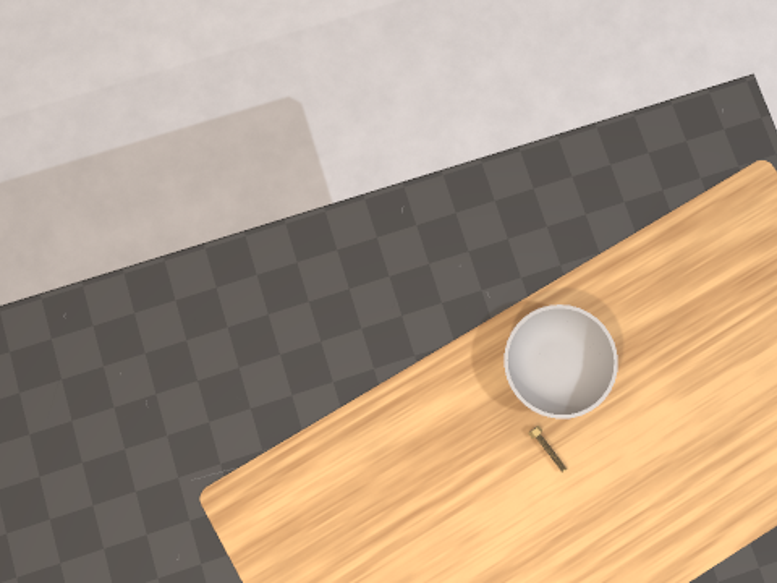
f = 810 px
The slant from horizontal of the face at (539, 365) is 0°.
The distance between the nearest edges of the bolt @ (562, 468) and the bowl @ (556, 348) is 16mm.
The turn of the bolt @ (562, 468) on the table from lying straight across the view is 54°.
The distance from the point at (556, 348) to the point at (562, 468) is 96mm.
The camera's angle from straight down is 10°.
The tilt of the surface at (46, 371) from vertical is 90°.
